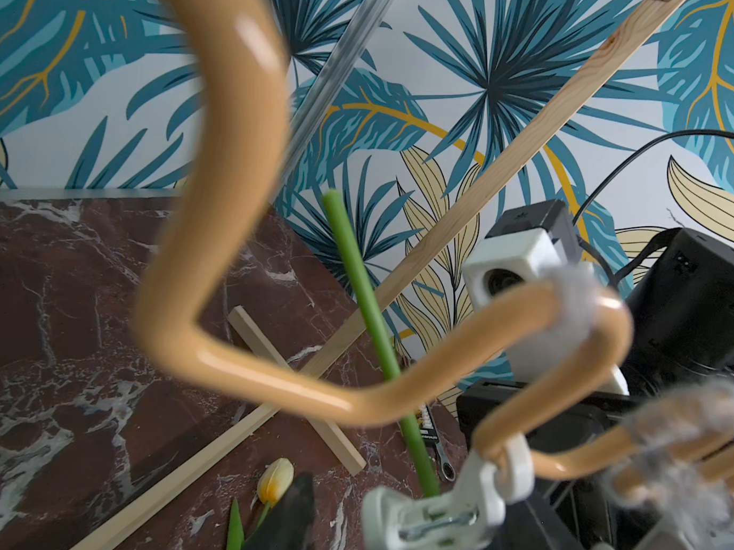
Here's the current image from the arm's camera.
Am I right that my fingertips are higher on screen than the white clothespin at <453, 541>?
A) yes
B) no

A) yes

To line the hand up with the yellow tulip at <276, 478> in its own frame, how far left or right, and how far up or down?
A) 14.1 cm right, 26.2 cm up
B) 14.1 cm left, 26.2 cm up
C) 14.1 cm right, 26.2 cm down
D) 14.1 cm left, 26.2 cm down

D) 14.1 cm left, 26.2 cm down

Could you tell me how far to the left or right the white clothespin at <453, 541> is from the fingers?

1.1 cm right

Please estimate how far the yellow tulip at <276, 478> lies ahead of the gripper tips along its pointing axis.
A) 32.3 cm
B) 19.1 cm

B) 19.1 cm

